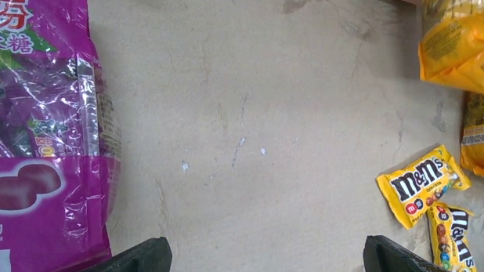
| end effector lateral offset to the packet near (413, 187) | 14.9 cm to the right |
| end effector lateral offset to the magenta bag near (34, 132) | 11.5 cm to the left |
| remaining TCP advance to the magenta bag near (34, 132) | 4.8 cm |
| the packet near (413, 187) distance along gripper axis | 16.8 cm |
